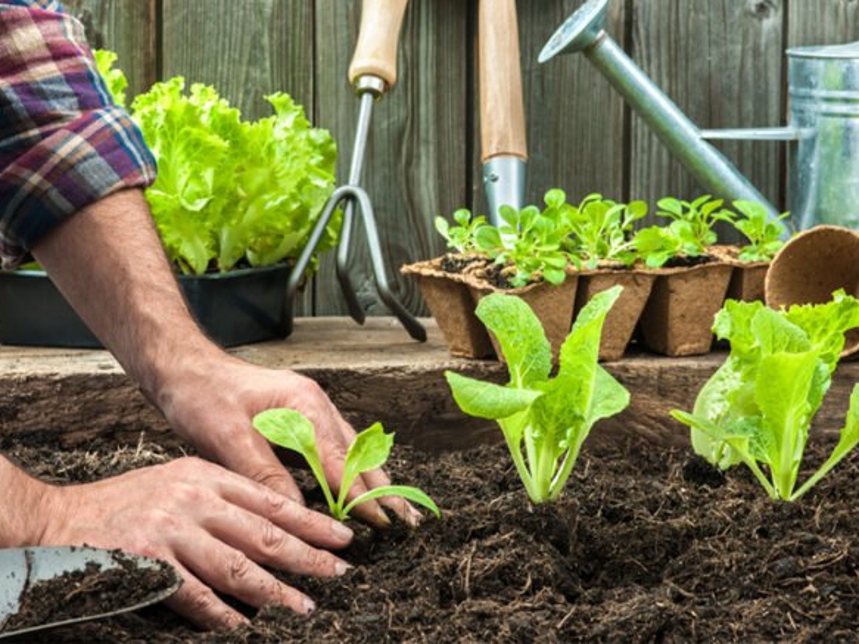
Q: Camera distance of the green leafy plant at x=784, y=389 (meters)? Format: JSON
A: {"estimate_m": 1.342}
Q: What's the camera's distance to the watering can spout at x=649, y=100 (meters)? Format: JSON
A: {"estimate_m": 1.865}
